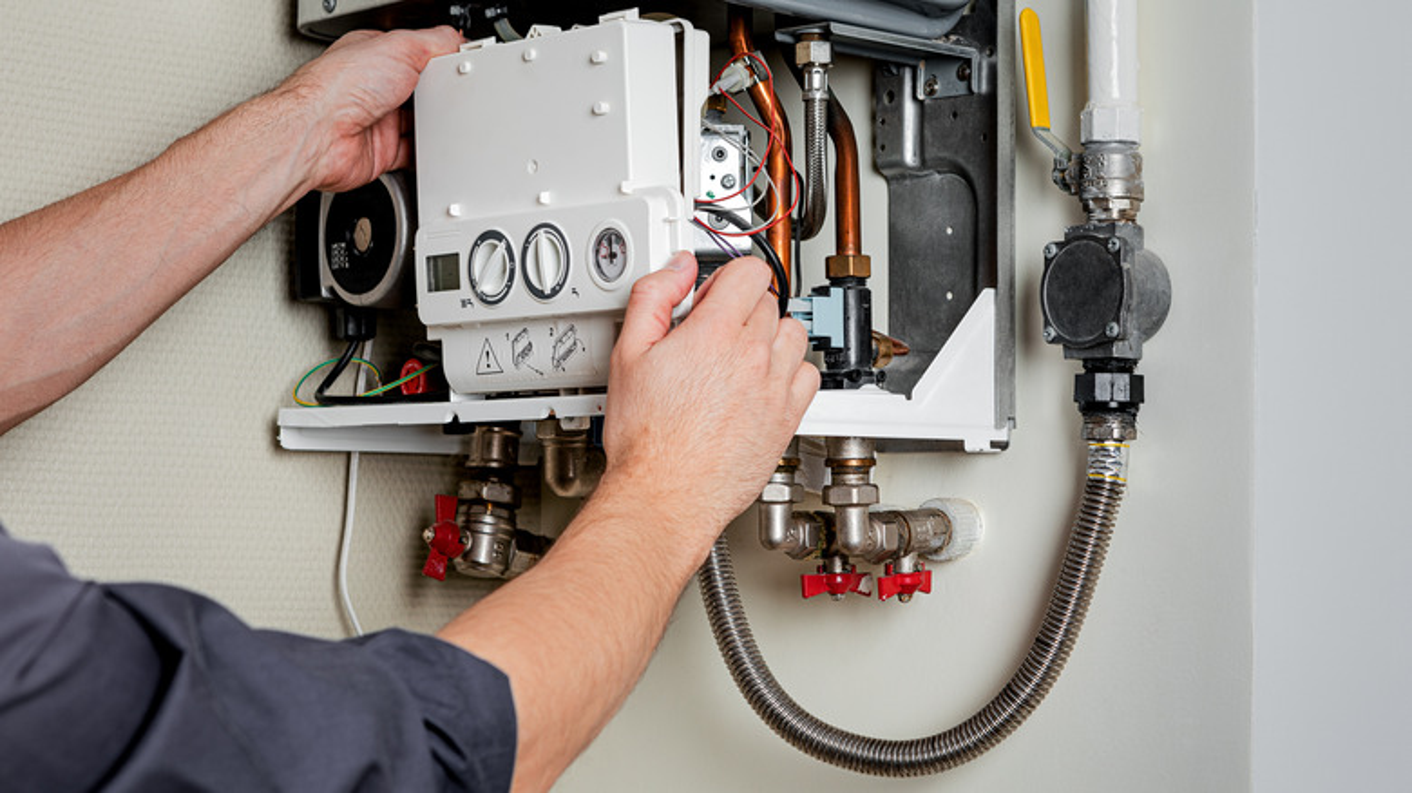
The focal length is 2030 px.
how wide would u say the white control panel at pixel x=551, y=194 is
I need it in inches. 6 inches.
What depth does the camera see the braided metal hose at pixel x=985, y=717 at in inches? 43 inches.
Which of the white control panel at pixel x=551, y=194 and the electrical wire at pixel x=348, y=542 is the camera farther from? The electrical wire.
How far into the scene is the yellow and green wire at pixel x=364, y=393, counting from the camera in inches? 49 inches.
